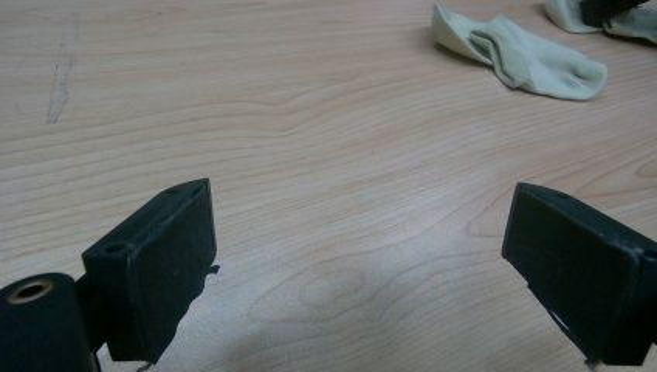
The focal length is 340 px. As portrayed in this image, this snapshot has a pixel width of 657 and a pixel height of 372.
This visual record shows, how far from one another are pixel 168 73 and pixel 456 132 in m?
0.19

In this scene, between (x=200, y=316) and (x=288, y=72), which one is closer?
(x=200, y=316)

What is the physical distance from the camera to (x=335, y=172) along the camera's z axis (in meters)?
0.17

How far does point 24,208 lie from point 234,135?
3.80 inches

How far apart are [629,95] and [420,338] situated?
0.25 metres

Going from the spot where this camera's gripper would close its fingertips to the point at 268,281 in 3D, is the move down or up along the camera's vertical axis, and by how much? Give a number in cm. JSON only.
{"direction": "down", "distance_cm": 2.9}

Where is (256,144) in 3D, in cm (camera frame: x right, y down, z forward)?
(-3.9, -2.2, 18.0)

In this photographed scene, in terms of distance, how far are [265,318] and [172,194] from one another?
0.06 meters

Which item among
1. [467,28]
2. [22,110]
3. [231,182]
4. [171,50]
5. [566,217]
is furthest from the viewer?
[467,28]

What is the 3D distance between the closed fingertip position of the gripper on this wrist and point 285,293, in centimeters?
4.3

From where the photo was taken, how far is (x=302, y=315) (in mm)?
120

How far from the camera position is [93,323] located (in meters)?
0.06

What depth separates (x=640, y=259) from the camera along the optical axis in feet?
0.19

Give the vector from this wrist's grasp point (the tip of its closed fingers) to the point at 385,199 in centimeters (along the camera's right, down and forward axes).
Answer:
(1.7, -0.1, 4.6)

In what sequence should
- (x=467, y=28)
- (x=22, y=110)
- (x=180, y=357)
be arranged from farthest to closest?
1. (x=467, y=28)
2. (x=22, y=110)
3. (x=180, y=357)

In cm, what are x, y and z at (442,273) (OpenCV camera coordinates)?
(4.6, 3.5, 13.5)

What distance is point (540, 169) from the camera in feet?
0.60

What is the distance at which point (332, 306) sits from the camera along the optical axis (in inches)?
4.86

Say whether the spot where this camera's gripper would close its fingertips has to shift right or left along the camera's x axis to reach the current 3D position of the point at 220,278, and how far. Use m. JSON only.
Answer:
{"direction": "left", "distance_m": 0.051}

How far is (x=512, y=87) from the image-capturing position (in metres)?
0.24

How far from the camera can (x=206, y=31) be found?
0.27m

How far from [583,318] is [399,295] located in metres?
0.07

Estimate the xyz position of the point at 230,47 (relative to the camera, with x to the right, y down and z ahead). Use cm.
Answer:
(-7.4, -10.5, 25.2)

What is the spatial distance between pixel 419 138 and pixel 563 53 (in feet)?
0.53

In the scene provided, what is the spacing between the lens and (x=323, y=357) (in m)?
0.11

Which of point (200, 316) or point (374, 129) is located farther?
point (374, 129)

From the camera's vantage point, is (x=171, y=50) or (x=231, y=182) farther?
(x=171, y=50)
